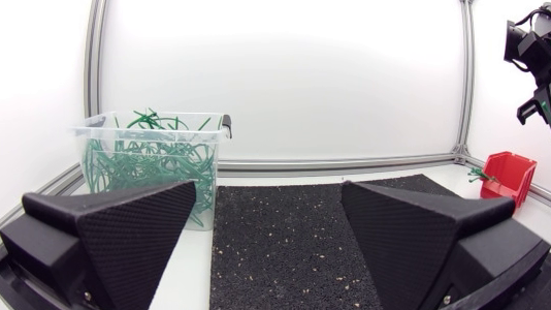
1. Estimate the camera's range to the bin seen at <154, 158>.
307mm
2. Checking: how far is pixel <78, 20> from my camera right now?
346mm
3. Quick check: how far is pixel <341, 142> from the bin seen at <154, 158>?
534mm
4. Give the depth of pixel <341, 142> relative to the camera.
688mm
